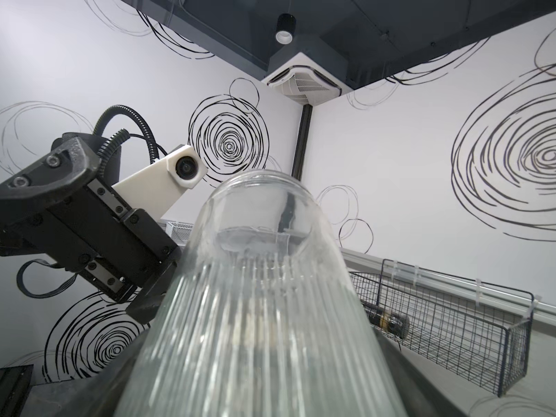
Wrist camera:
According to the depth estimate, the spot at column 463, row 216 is 552 millimetres from the camera.
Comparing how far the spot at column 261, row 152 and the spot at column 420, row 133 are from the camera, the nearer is the spot at column 420, row 133.
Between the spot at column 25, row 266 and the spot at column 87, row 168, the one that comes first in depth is the spot at column 87, row 168.
